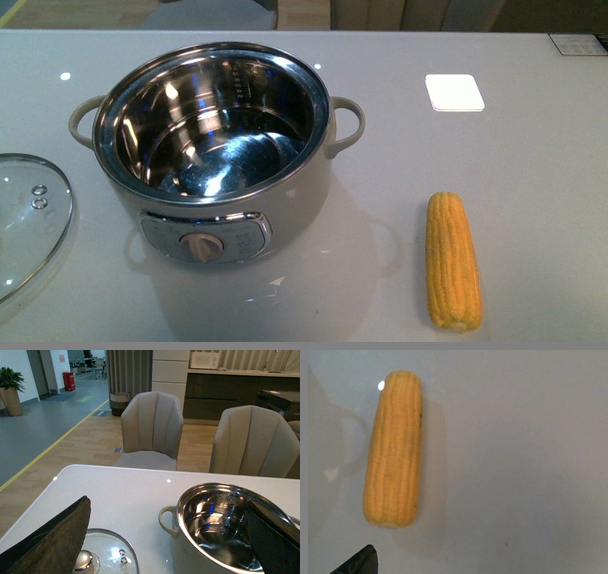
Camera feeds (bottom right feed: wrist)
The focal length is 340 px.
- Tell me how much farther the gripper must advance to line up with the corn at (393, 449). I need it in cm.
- 20.5 centimetres
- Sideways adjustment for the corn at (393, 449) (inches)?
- left 3.7 inches
